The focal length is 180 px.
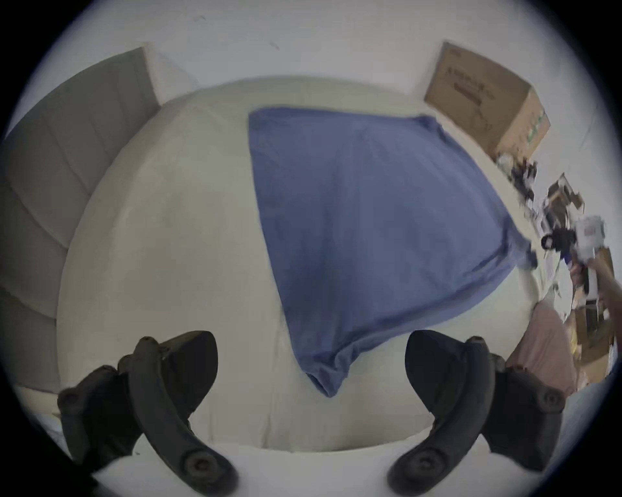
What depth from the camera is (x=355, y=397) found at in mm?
153

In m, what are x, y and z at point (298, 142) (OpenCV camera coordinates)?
(-0.024, -0.202, 0.308)

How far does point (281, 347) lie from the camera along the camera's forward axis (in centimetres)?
17.0

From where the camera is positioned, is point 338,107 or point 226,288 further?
point 338,107

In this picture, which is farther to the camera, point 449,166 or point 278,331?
point 449,166

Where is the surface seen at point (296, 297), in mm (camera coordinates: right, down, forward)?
(-15, 52, 193)

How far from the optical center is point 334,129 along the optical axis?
34.8cm

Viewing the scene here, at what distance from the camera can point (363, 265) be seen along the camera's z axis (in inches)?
8.32

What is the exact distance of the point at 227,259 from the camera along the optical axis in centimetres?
19.6

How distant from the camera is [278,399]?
0.478 ft

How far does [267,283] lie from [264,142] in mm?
265

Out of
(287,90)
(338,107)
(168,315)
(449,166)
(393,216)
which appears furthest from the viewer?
(287,90)

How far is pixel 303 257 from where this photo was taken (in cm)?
20.9

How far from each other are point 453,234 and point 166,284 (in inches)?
16.79

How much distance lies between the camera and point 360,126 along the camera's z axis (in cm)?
37.6

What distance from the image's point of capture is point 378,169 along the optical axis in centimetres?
29.5

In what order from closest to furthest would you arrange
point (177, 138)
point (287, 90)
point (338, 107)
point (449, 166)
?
point (177, 138)
point (449, 166)
point (338, 107)
point (287, 90)

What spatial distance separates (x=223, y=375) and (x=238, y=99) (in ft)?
2.247

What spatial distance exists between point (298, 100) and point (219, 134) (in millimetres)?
275

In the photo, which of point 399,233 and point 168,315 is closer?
point 168,315

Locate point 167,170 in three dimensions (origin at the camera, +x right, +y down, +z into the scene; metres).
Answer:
(-0.270, -0.149, 0.255)

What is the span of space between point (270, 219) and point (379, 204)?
15.8 cm

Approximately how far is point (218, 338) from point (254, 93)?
69.7 cm
